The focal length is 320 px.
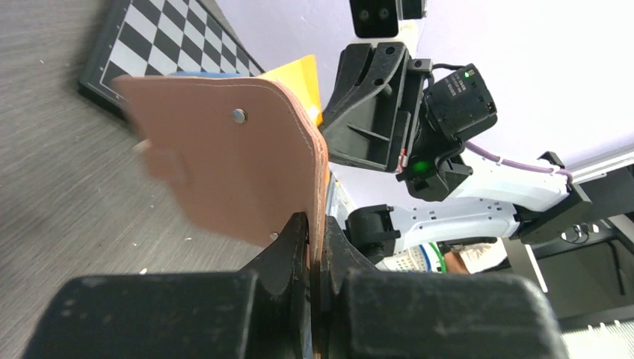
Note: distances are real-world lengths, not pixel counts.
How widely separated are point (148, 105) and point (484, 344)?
6.66 inches

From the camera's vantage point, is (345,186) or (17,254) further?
(345,186)

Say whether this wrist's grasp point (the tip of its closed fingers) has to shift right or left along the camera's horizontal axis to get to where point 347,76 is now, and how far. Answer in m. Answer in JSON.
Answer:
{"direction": "right", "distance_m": 0.027}

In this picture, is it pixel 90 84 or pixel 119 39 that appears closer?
pixel 90 84

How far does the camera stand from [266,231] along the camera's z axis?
0.577ft

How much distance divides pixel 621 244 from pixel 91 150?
18.697 feet

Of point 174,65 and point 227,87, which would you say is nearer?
point 227,87

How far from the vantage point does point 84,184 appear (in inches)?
10.44

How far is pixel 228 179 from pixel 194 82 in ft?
0.167

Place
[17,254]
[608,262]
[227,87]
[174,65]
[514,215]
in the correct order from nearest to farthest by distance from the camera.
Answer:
[227,87], [17,254], [174,65], [514,215], [608,262]

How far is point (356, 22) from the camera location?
28.1cm

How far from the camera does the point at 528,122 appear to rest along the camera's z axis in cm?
71.2

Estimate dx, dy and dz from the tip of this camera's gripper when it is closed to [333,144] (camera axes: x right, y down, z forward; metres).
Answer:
(0.014, -0.041, 0.059)

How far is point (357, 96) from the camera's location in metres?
0.228

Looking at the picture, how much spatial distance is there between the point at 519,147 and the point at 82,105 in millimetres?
823

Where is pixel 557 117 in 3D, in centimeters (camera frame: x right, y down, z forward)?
(52.9, -13.8, 70.1)

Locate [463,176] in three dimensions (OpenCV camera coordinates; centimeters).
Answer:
(17.0, -0.5, 37.3)

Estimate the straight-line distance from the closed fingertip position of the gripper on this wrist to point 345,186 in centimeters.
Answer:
72.0

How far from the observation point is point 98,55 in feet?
0.995

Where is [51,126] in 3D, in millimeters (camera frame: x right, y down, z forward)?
(-217, -44, 261)

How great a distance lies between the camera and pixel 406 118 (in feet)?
0.827

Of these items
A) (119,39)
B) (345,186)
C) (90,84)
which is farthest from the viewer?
(345,186)

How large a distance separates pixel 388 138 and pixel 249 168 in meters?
0.132

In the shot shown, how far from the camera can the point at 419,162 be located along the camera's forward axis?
1.183 feet

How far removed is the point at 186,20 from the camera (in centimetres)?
46.4

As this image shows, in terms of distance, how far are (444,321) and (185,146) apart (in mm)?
159

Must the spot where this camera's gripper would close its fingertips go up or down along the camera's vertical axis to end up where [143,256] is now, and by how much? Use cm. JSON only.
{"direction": "down", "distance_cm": 5.0}
